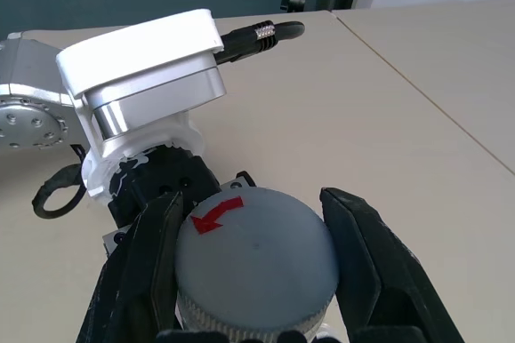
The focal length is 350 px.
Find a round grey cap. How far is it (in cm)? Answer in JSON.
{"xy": [257, 271], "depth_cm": 9.9}
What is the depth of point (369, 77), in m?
0.55
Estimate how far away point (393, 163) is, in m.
0.42
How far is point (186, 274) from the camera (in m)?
0.10
